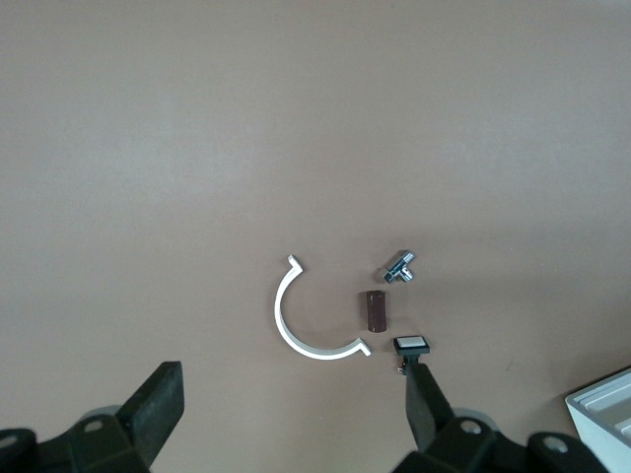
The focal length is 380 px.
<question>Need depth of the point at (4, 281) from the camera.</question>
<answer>59.0 cm</answer>
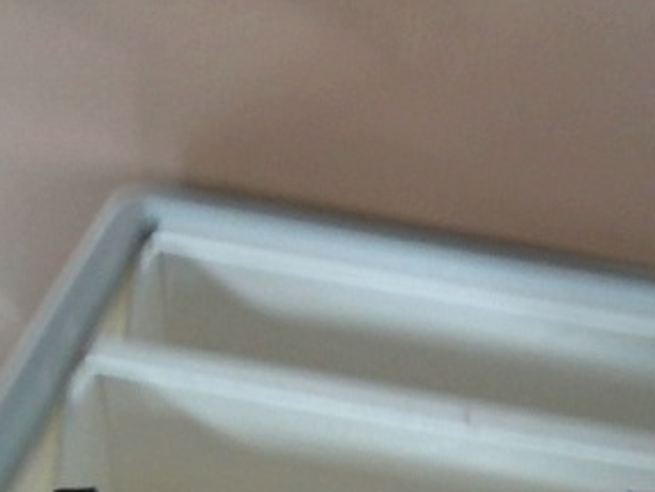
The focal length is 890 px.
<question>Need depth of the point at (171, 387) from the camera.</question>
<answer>31.6 cm</answer>
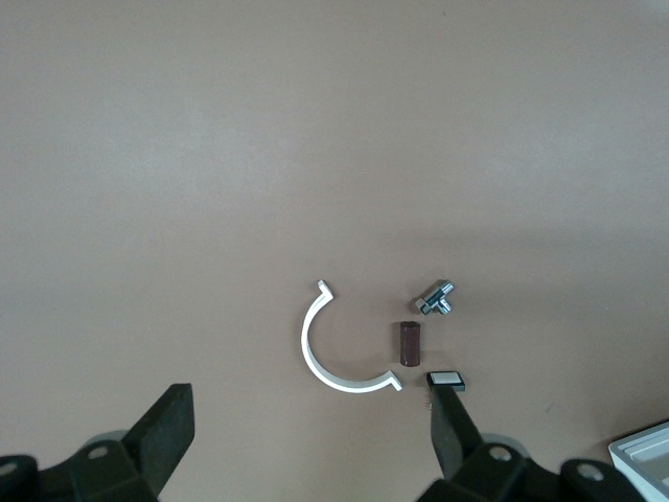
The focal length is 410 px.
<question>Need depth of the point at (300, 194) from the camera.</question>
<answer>57.6 cm</answer>
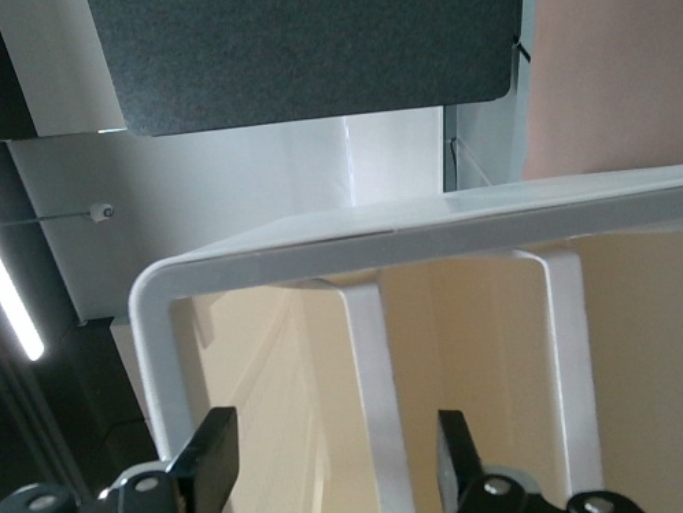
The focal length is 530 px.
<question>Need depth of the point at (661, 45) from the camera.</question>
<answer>34.9 cm</answer>
